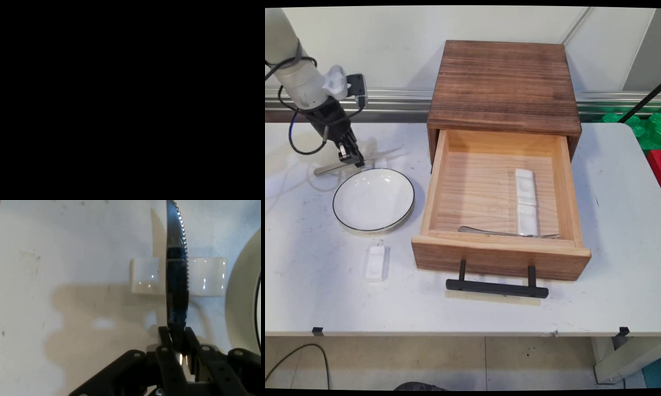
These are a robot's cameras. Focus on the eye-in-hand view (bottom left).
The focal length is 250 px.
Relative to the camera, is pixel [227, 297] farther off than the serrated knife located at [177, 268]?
Yes
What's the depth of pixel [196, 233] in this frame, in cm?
The camera is 21 cm from pixel [196, 233].
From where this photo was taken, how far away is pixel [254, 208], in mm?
I'd say 209 mm.
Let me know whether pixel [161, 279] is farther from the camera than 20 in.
No
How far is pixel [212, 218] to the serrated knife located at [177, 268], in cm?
8 cm
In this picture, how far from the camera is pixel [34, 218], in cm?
Somewhere near 23 cm.
